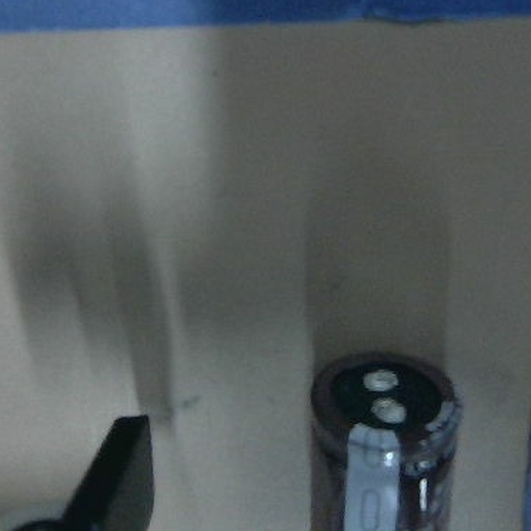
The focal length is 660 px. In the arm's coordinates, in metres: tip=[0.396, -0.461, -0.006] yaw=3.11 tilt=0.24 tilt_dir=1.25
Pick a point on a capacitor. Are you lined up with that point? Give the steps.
Capacitor: pixel (386, 447)
Going straight down, the gripper lands at: (347, 427)
Offset right in the picture ≈ 0.006 m
Offset up in the picture ≈ 0.024 m, after correcting for the viewing angle (in raw pixels, the point is below the landing spot)
Picture right, in the arm's axes = (cos(yaw), sin(yaw)) = (cos(3.11), sin(3.11)) = (-1.000, 0.032)
Picture up, in the arm's axes = (-sin(yaw), cos(yaw)) = (-0.032, -1.000)
Move = offset right × picture right + offset up × picture up = 0.006 × (-1.000, 0.032) + 0.024 × (-0.032, -1.000) = (-0.007, -0.024) m
New position = tip + move = (0.396, -0.461) + (-0.007, -0.024) = (0.389, -0.485) m
Length of the move = √((-0.007)² + (-0.024)²) = 0.025 m
Lined up (within 0.02 m)? 0.025 ≥ 0.02, so no
